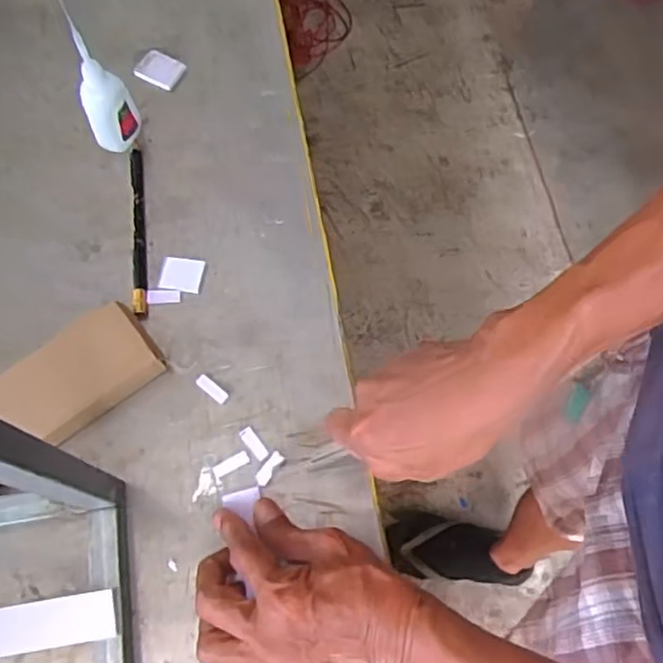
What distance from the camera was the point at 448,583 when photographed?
1.133 meters

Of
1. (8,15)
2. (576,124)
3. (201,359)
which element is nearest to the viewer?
(201,359)

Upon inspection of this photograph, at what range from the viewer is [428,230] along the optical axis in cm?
137.8

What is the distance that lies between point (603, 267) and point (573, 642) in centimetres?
28.9

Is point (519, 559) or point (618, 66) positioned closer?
point (519, 559)

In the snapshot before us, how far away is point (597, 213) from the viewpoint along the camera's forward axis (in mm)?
1418

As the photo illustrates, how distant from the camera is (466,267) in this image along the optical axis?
1352 mm

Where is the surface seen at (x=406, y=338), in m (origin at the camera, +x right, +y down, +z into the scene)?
(0.144, 0.014, 1.307)

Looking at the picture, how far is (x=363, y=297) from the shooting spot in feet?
4.341

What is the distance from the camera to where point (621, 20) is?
158.2 centimetres

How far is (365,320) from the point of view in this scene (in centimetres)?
131.0

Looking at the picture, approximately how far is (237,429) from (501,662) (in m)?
0.227

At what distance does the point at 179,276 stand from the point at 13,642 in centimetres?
26.6

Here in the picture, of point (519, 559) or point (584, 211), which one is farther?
point (584, 211)

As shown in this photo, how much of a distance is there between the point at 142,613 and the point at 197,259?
25.5 centimetres

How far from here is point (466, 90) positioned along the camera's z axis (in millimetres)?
1524

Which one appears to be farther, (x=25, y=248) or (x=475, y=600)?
(x=475, y=600)

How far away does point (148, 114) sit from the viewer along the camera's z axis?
0.576 m

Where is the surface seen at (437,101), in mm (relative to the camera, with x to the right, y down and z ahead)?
(236, -511, 1508)

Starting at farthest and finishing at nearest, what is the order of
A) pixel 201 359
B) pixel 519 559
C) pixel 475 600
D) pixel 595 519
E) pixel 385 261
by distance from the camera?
pixel 385 261
pixel 475 600
pixel 519 559
pixel 201 359
pixel 595 519

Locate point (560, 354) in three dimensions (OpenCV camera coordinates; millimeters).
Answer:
(116, 12, 345)

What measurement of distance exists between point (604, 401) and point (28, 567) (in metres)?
0.421

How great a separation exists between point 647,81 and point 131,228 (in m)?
1.411
